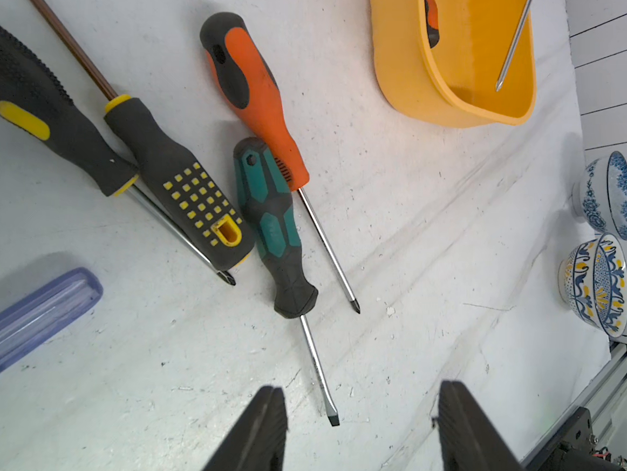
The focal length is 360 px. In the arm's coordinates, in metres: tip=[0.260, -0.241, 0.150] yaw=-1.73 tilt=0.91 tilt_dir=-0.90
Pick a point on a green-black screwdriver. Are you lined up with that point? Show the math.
Green-black screwdriver: at (271, 225)
Going straight down, the gripper lands at: (186, 321)
Error right in the picture ≈ 0.034 m
Error up in the picture ≈ 0.048 m
Picture right, in the arm's axes = (cos(yaw), sin(yaw)) = (cos(-1.73), sin(-1.73)) = (-0.159, -0.987)
Picture up, in the arm's axes = (-sin(yaw), cos(yaw)) = (0.987, -0.159)
Move = error right * picture right + error up * picture up = 0.034 * (-0.159, -0.987) + 0.048 * (0.987, -0.159) = (0.042, -0.041) m
Goal = tip + move = (0.260, -0.241) + (0.042, -0.041) = (0.302, -0.282) m
Distance to move = sqrt(0.042^2 + (-0.041)^2) = 0.059 m
Lined up (within 0.02 m)? 0.059 >= 0.02, so no
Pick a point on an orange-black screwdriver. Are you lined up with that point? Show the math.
Orange-black screwdriver: at (253, 91)
Going straight down, the gripper lands at: (186, 321)
Error right in the picture ≈ 0.019 m
Error up in the picture ≈ 0.116 m
Picture right, in the arm's axes = (cos(yaw), sin(yaw)) = (cos(-1.73), sin(-1.73)) = (-0.159, -0.987)
Picture up, in the arm's axes = (-sin(yaw), cos(yaw)) = (0.987, -0.159)
Move = error right * picture right + error up * picture up = 0.019 * (-0.159, -0.987) + 0.116 * (0.987, -0.159) = (0.111, -0.037) m
Goal = tip + move = (0.260, -0.241) + (0.111, -0.037) = (0.371, -0.278) m
Distance to move = sqrt(0.111^2 + (-0.037)^2) = 0.117 m
Lined up (within 0.02 m)? 0.117 >= 0.02, so no
